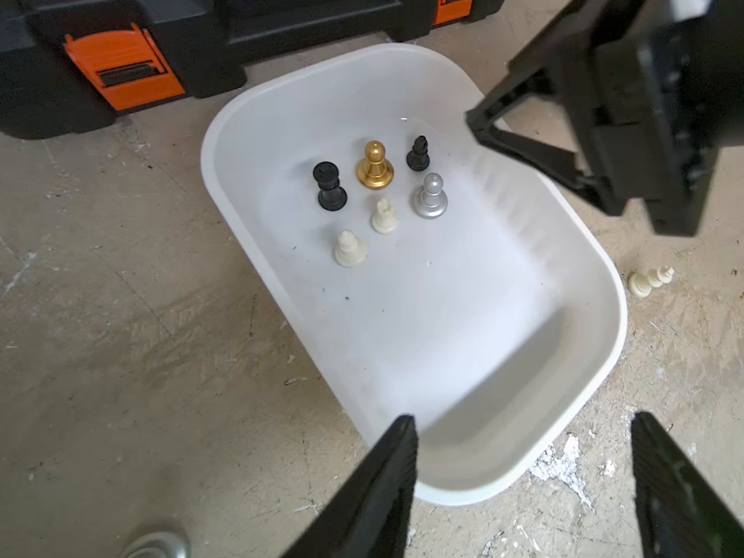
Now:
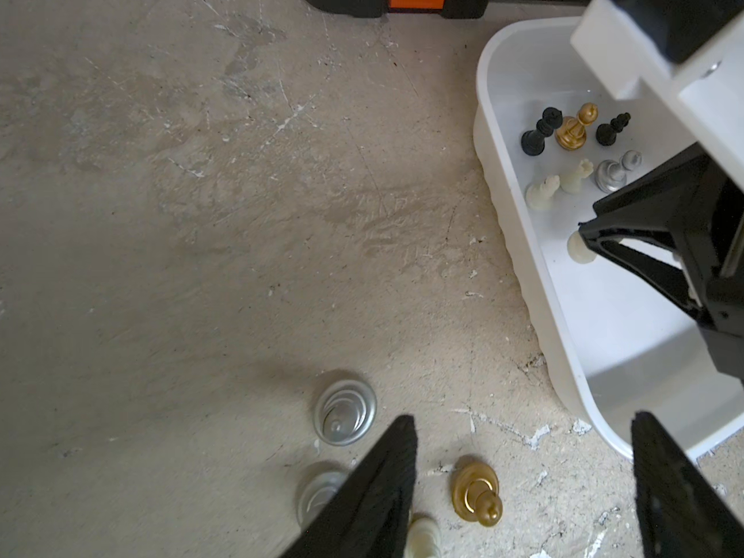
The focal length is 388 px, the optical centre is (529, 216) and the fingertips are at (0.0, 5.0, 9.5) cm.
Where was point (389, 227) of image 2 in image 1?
[176, 347]
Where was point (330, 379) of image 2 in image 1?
[126, 542]
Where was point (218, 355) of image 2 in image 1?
out of view
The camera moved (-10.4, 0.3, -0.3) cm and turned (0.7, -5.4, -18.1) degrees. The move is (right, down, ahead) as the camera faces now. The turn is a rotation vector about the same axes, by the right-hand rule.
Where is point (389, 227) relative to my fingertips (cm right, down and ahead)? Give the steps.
In image 1: (176, 347)
Lens distortion: small
Corrected for the turn = (176, 347) rotated by (-0.7, 5.4, 18.1) degrees = (215, 240)
Disparity in x = 215 - 389 = -174 px
Pixels from centre = 215 - 529 = -314 px
Depth = (focal length × move right - pixels from centre × move ahead) / disparity = (388 × (-10.4) - (-314) × (-0.3)) / (-174) = (-4035.2 - 94.2) / (-174) = -4129.4 / (-174) = 23.7 cm
Right of the camera = (x - centre x) × depth / focal length = (389 - 529) × 23.7 / 388 = -8.6 cm
Down from the camera = (y - centre y) × depth / focal length = (227 - 216) × 23.7 / 388 = 0.7 cm
From the fingertips = (right, down, depth) - fingertips = (-8.6, 0.7, 23.7) - (0.0, 5.0, 9.5) = (-8.6, -4.3, 14.2) cm
Between the fingers? no
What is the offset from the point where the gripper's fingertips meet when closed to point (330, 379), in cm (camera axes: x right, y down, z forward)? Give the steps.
In image 1: (126, 542)
Lens distortion: small
Corrected for the turn = (126, 542) rotated by (-0.7, 5.4, 18.1) degrees = (121, 394)
Disparity in x = 121 - 330 = -209 px
Pixels from centre = 121 - 529 = -408 px
Depth = (focal length × move right - pixels from centre × move ahead) / disparity = (388 × (-10.4) - (-408) × (-0.3)) / (-209) = (-4035.2 - 122.4) / (-209) = -4157.6 / (-209) = 19.9 cm
Right of the camera ≈ -10.2 cm
Down from the camera ≈ 7.8 cm
From the fingertips = (right, down, depth) - fingertips = (-10.2, 7.8, 19.9) - (0.0, 5.0, 9.5) = (-10.2, 2.8, 10.4) cm
Between the fingers? no
